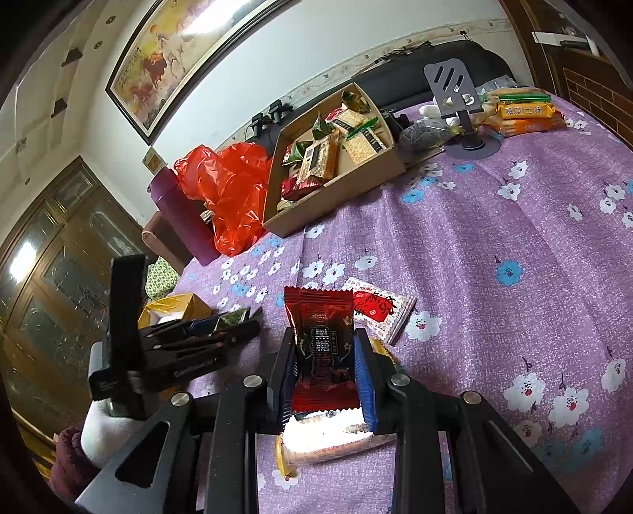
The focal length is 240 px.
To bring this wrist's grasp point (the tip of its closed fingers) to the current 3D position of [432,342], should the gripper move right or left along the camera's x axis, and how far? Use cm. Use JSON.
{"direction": "right", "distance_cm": 6.9}

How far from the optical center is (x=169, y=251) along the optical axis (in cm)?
120.6

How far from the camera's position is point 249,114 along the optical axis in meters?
1.44

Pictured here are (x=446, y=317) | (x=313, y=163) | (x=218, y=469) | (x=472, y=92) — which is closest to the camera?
(x=218, y=469)

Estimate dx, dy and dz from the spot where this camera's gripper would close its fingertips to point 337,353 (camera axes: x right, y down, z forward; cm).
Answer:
(0.6, 0.1, -2.1)

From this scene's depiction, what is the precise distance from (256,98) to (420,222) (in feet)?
5.57

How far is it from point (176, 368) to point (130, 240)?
333.8cm

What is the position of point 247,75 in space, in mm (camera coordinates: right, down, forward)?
(-510, -1332, 1187)

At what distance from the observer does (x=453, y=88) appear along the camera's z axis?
0.656 feet

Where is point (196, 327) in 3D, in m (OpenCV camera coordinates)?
(-0.135, 0.059, 0.232)

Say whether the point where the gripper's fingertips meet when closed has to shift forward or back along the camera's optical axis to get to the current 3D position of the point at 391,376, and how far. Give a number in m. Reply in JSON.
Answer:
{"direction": "back", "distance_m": 0.052}

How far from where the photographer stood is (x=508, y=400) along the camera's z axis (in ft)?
0.29

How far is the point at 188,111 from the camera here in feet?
4.65

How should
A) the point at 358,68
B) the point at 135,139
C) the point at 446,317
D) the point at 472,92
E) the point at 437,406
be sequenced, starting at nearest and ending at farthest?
the point at 437,406
the point at 446,317
the point at 472,92
the point at 358,68
the point at 135,139

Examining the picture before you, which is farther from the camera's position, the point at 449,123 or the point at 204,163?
the point at 204,163

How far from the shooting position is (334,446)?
4.48 inches

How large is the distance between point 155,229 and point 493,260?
1.46 m

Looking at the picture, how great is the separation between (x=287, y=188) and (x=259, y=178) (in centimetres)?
5.4

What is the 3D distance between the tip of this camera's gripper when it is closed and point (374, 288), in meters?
0.07

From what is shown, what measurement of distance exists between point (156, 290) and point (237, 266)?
5.863ft

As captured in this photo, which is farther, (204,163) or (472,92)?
(204,163)

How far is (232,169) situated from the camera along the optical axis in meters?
0.36

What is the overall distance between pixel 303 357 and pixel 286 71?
1703mm

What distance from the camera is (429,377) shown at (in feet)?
0.42

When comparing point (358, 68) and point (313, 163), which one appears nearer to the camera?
point (313, 163)

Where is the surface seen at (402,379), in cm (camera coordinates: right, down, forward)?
(2.8, 3.7, 7.5)

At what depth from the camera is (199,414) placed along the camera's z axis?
0.197 feet
